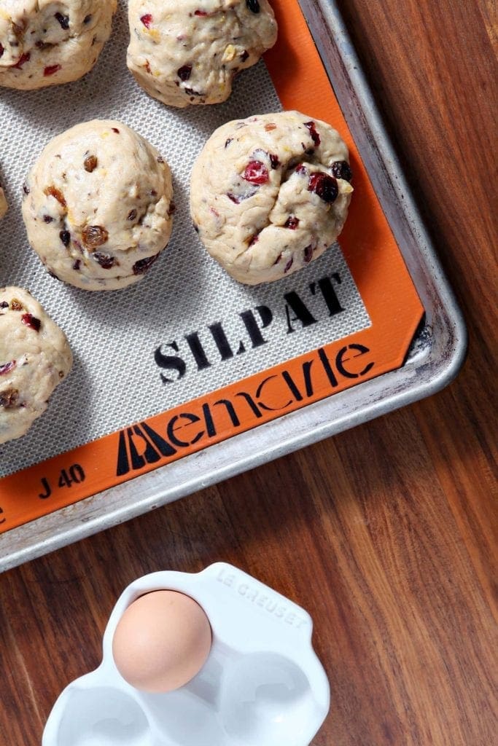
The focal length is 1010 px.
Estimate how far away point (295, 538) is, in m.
0.48
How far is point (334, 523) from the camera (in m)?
0.48
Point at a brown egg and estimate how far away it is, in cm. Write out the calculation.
Location: (161, 641)
Opposite edges: (131, 685), (192, 598)
Apparent span = √((192 − 131)² + (685 − 598)²) = 106 px
Actual span ≈ 4.6 cm
Depth = focal length × actual span ÷ apparent span = 1010 × 4.6 ÷ 106 = 43.8 cm
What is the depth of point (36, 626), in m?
0.48
